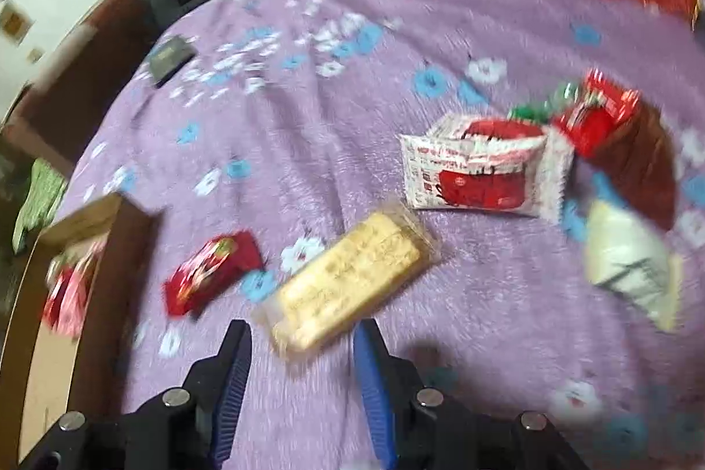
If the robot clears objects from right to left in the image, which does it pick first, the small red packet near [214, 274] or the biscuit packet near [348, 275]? the biscuit packet
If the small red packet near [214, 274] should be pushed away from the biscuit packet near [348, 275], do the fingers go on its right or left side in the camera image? right
